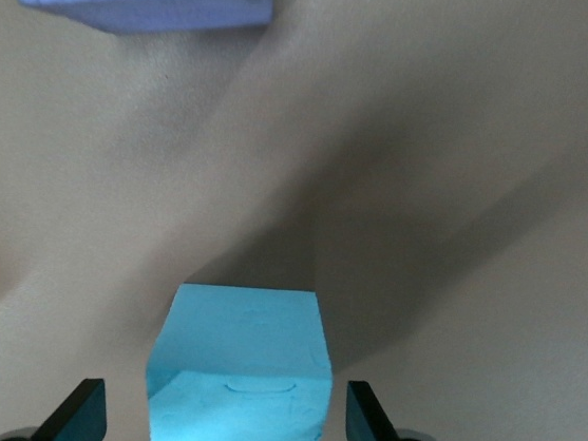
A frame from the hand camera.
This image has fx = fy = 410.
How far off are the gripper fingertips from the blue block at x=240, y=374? ~3.8 cm.
